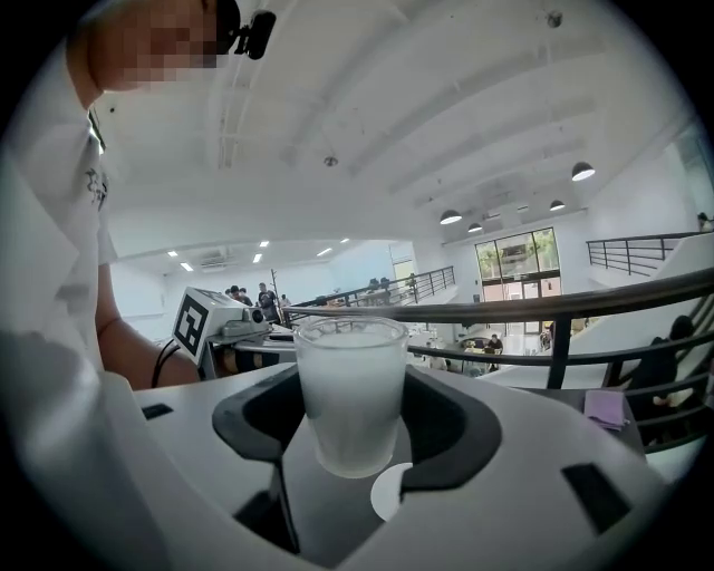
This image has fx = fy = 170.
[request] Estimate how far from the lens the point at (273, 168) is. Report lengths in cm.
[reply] 263.5 cm
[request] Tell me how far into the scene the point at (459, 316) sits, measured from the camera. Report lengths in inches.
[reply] 24.6 in
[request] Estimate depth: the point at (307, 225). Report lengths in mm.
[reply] 3500 mm
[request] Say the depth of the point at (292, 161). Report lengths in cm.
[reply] 272.1 cm
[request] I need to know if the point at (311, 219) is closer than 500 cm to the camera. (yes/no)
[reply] yes
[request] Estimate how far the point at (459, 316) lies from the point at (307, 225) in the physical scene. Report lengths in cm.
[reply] 352.5 cm
